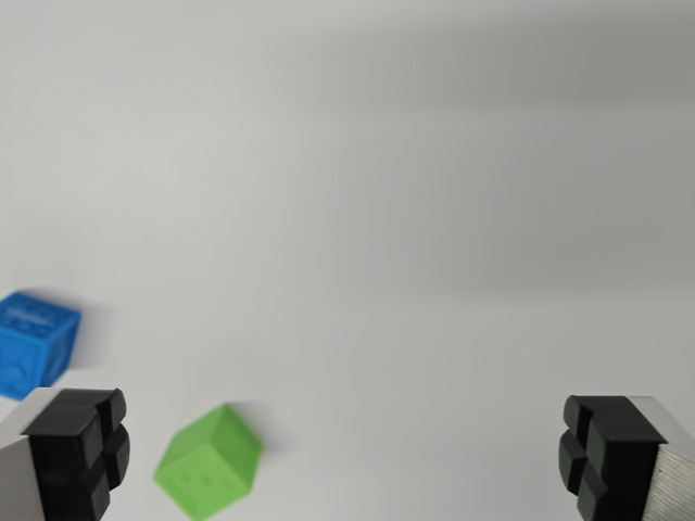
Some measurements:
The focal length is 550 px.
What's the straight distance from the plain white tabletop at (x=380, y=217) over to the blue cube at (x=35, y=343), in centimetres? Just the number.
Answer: 25.8
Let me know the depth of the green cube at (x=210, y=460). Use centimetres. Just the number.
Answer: 41.2
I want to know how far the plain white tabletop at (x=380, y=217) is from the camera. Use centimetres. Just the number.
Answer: 40.9
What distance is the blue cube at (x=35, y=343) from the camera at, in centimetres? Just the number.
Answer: 38.5
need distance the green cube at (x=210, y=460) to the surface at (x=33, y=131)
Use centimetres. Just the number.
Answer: 26.9
